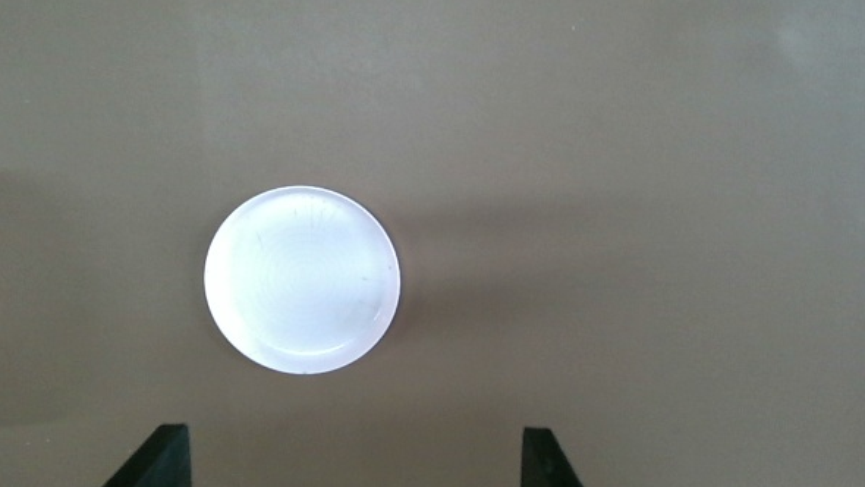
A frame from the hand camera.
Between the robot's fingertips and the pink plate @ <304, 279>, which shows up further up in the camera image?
The pink plate @ <304, 279>

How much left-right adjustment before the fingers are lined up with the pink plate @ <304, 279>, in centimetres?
7.8 centimetres left

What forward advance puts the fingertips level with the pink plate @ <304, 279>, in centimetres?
About 39.0 centimetres

